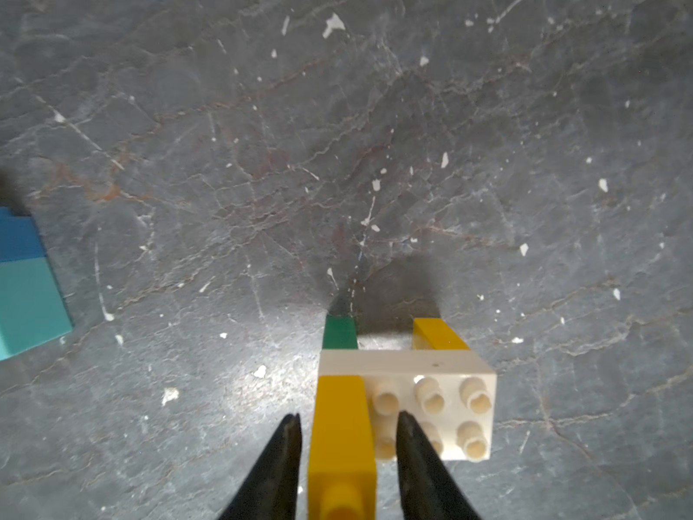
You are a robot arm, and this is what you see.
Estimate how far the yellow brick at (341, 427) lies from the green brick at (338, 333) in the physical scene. around 6.2 cm
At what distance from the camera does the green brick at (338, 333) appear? around 14.2 cm
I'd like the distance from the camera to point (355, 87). around 14.2 cm
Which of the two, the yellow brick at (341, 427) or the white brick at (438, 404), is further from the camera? the white brick
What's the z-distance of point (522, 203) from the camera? around 15.1 cm
